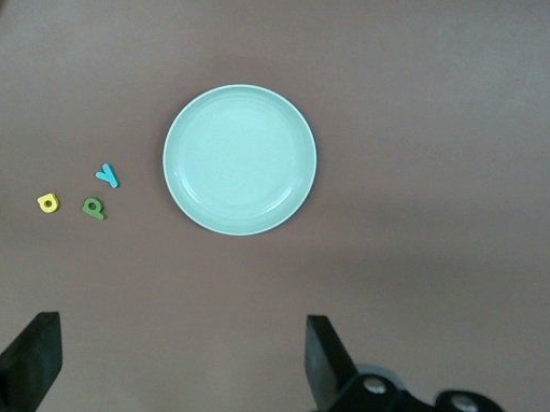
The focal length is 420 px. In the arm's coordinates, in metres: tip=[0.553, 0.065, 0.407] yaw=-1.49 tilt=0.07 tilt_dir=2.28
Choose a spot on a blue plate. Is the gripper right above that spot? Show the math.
Blue plate: at (239, 159)
Where the gripper would land: (221, 169)
Error right in the picture: about 0.024 m
Error up in the picture: about 0.013 m
Picture right, in the arm's axes = (cos(yaw), sin(yaw)) = (cos(-1.49), sin(-1.49)) = (0.081, -0.997)
Picture up, in the arm's axes = (-sin(yaw), cos(yaw)) = (0.997, 0.081)
Move = error right * picture right + error up * picture up = 0.024 * (0.081, -0.997) + 0.013 * (0.997, 0.081) = (0.015, -0.023) m
New position = tip + move = (0.553, 0.065) + (0.015, -0.023) = (0.568, 0.042) m
Length of the move = sqrt(0.015^2 + (-0.023)^2) = 0.027 m
Lined up (within 0.02 m)? 0.027 >= 0.02, so no
